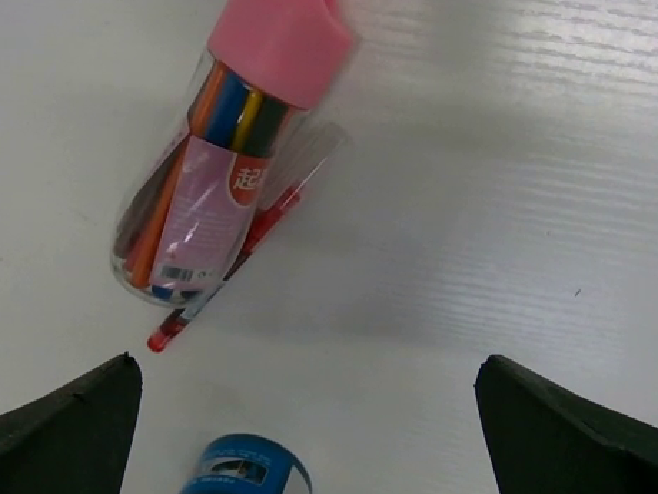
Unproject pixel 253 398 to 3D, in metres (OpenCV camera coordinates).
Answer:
(-0.038, 0.076, 0.276)

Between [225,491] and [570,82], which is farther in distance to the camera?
[225,491]

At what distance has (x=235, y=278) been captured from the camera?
0.834 feet

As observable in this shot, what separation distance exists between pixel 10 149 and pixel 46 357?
4.38 inches

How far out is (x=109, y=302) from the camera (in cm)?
27.4

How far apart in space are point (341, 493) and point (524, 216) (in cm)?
17.0

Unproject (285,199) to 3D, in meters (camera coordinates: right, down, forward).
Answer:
(-0.018, -0.019, 0.229)

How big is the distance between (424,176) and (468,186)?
0.057 feet

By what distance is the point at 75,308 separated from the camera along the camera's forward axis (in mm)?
280

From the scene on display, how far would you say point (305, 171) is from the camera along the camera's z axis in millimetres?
228

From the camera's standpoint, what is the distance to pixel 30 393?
30.7 centimetres

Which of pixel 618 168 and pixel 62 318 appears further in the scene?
pixel 62 318

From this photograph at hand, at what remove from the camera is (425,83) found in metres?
0.21

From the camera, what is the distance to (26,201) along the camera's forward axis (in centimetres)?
26.4

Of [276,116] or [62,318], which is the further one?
[62,318]

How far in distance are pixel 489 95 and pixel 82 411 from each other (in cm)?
16.9

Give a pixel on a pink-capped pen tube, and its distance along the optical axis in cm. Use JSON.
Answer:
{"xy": [229, 149], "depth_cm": 19.4}

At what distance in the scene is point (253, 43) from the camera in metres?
0.18
